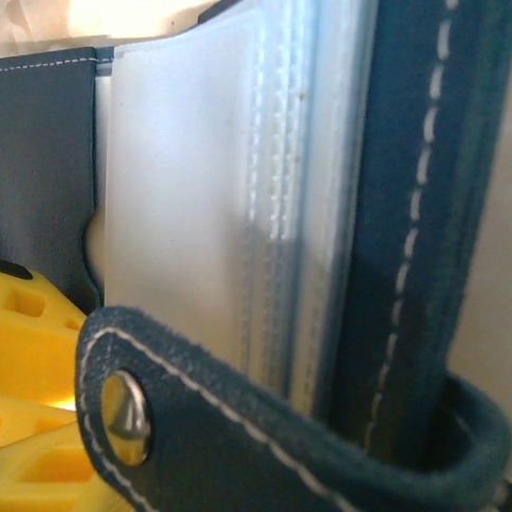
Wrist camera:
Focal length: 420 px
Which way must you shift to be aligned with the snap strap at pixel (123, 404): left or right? left
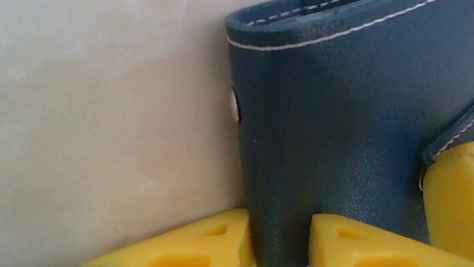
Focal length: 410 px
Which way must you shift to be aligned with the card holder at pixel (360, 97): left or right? right
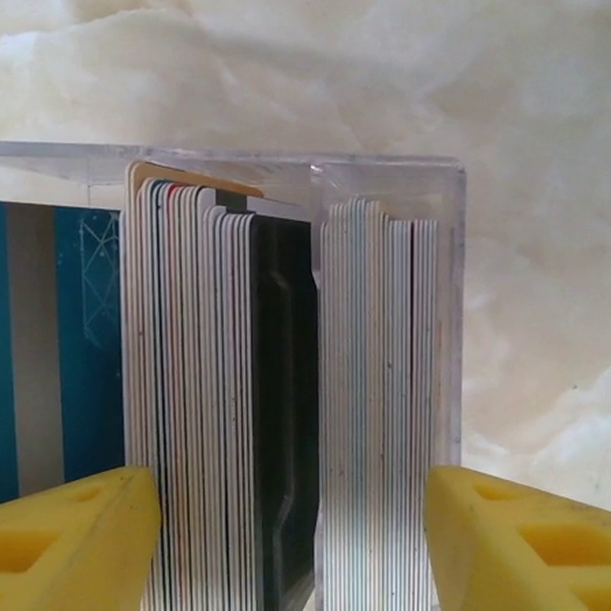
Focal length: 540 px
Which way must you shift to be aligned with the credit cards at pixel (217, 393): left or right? left
